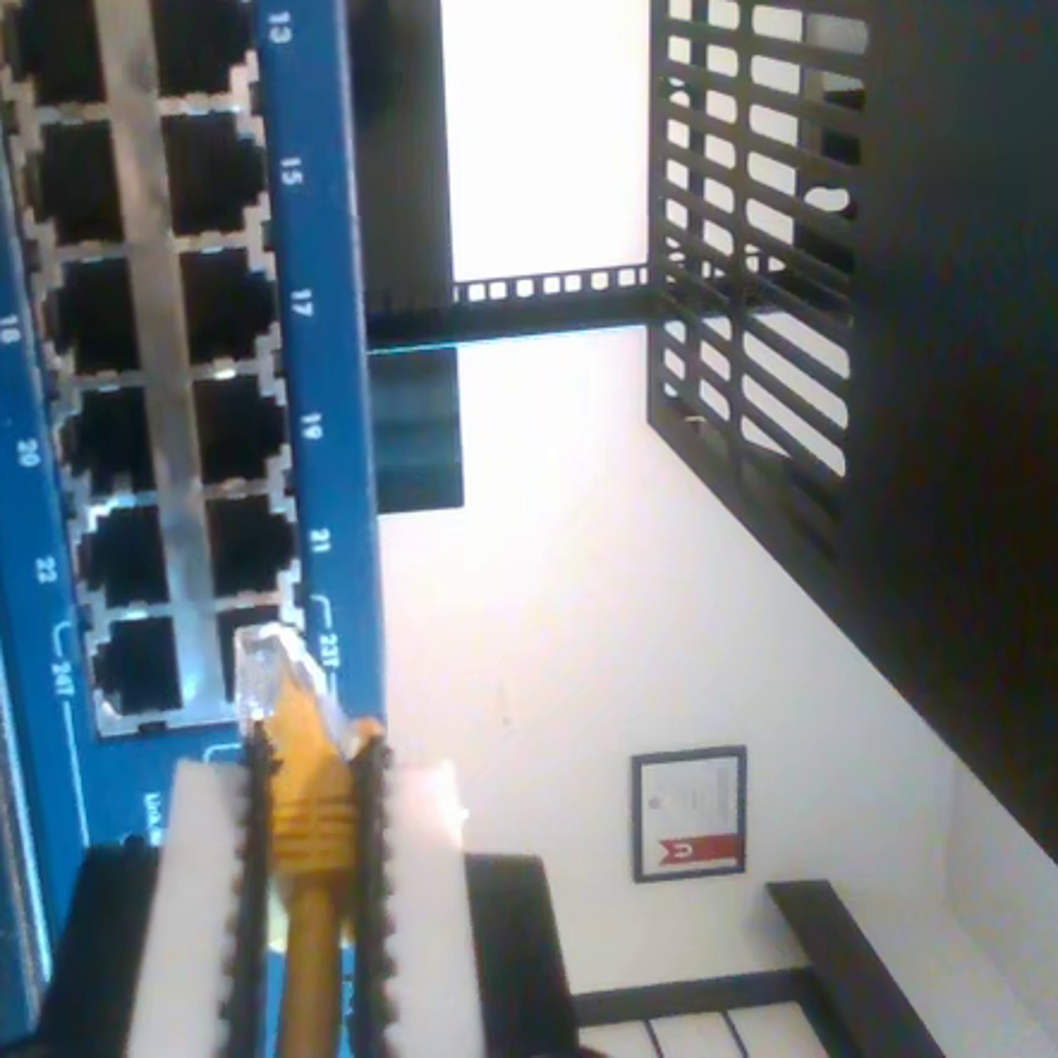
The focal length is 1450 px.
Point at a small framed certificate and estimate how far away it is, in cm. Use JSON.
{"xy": [685, 793], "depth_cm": 380.9}
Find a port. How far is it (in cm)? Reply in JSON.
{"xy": [202, 22], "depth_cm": 14.7}
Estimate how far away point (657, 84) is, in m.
0.565
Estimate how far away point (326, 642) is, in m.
0.173
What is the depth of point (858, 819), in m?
3.801
